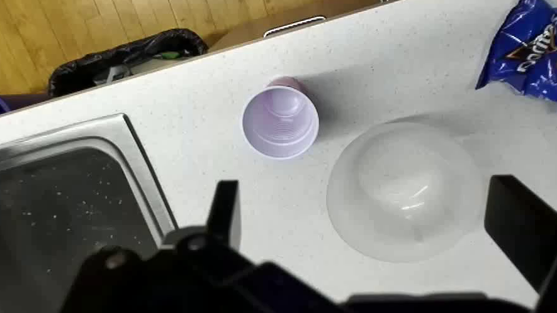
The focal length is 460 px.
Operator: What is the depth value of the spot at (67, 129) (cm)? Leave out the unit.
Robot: 69.4
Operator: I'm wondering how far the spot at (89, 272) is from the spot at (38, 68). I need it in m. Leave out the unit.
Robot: 1.734
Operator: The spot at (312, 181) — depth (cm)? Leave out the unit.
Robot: 69.8
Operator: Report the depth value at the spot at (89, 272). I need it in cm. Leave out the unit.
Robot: 10.5
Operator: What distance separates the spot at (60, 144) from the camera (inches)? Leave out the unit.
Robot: 27.8
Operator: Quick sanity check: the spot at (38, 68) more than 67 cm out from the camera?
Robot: yes
